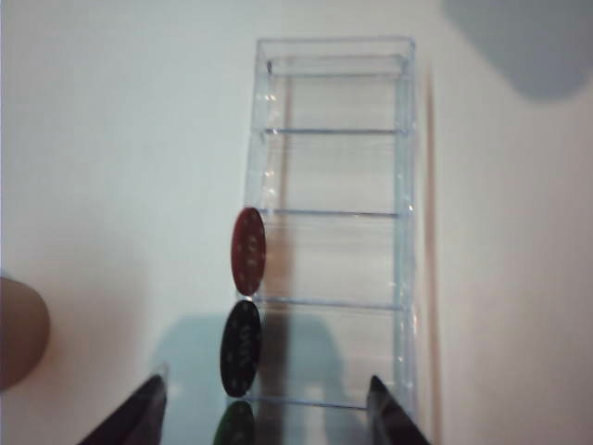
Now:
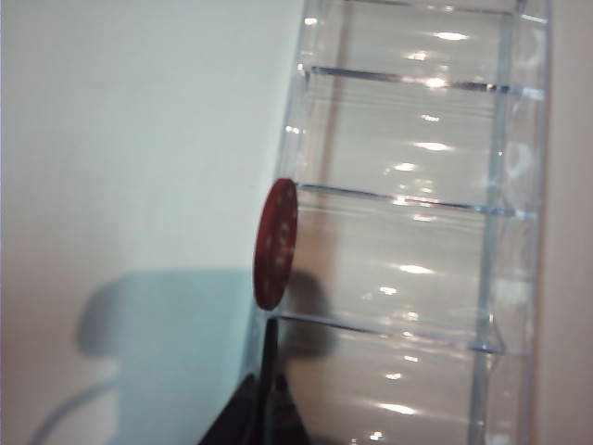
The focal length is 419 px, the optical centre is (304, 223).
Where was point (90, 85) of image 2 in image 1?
[115, 155]
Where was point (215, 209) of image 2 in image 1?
[209, 233]
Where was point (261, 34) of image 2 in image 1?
[231, 108]
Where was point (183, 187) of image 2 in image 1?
[186, 220]
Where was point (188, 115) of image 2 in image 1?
[185, 169]
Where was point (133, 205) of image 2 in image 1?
[152, 236]
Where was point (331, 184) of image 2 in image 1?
[287, 207]
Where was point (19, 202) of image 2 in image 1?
[73, 242]
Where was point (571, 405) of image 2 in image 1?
[461, 343]
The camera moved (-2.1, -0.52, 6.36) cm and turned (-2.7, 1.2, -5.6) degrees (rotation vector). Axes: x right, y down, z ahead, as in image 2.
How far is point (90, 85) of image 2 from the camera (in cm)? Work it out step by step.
Same point in image 1: (115, 155)
Lens distortion: small
With the camera's turn undone = (115, 155) rotated by (2.7, -1.2, 5.6) degrees = (111, 115)
Disparity in y = 115 - 85 = 30 px
Pixels from centre = 115 - 223 = -108 px
Depth = (focal length * move down - pixels from centre * move ahead) / disparity = (419 * (-0.52) - (-108) * 6.36) / 30 = (-217.88 - (-686.88)) / 30 = 469 / 30 = 15.6 cm
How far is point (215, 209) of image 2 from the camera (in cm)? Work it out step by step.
Same point in image 1: (209, 233)
Lens distortion: small
With the camera's turn undone = (209, 233) rotated by (2.7, -1.2, 5.6) degrees = (200, 203)
Disparity in x = 200 - 215 = -15 px
Pixels from centre = 200 - 304 = -104 px
Depth = (focal length * move right - pixels from centre * move ahead) / disparity = (419 * (-2.1) - (-104) * 6.36) / (-15) = (-879.9 - (-661.44)) / (-15) = -218.46 / (-15) = 14.6 cm
